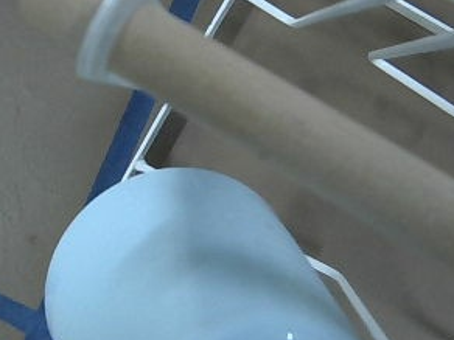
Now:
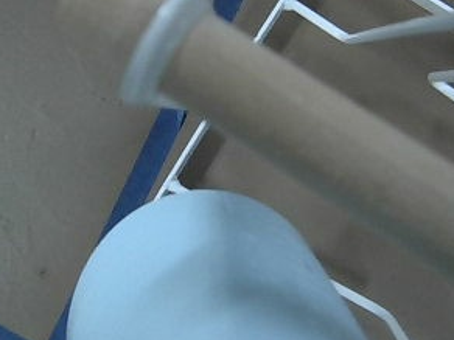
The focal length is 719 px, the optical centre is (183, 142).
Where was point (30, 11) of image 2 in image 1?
out of view
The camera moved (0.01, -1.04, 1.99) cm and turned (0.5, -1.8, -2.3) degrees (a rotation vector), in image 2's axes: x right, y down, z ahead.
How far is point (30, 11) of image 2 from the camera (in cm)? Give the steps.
Match in image 1: out of view, so can't triangulate
Depth by eye ≈ 27.9 cm
